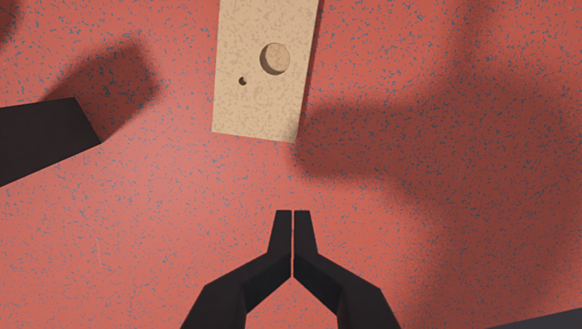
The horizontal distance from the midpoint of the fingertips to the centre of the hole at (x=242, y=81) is 0.057 meters.
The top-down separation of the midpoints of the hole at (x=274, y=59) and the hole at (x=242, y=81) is 0.020 meters.
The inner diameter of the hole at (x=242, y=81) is 0.004 meters.
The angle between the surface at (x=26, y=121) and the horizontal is 90°.
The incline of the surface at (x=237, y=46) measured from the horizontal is 0°.
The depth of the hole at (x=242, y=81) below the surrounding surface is 0.005 meters.
